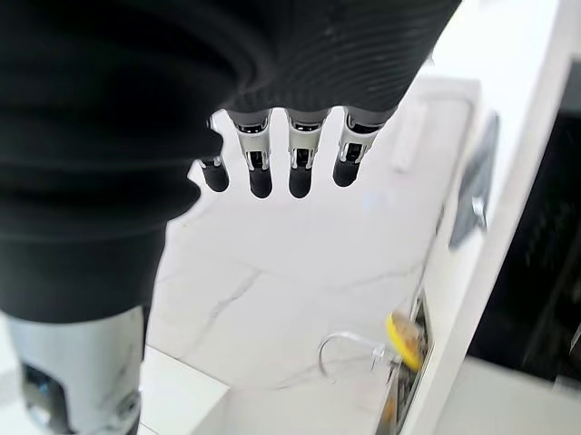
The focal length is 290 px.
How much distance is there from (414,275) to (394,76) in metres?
0.652

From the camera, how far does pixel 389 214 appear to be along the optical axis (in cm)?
65.0

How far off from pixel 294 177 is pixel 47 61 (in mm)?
138

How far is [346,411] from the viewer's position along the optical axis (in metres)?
0.718

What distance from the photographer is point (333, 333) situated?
0.716 metres

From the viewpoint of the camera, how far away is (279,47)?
6.2 centimetres

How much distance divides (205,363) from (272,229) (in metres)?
0.452

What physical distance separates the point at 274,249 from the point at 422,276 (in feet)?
1.141

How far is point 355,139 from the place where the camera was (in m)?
0.142

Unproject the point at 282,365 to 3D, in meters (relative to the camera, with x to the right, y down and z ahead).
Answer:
(0.019, 0.361, 0.766)

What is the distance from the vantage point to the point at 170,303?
864mm

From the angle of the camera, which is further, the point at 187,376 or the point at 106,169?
the point at 187,376

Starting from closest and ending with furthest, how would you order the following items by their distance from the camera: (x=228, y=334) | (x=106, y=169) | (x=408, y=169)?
(x=106, y=169) → (x=408, y=169) → (x=228, y=334)

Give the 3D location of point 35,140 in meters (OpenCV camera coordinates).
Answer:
(-0.035, -0.013, 0.041)

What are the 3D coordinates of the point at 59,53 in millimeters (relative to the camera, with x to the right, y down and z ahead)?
(-29, -24, 39)

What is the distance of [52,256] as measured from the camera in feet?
0.157

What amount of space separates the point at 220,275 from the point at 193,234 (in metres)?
0.141

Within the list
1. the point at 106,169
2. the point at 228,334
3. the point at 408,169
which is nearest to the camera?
the point at 106,169

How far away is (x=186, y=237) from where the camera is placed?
0.821m

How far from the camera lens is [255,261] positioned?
760 mm

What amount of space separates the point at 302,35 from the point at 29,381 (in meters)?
0.084

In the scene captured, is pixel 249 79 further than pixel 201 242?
No
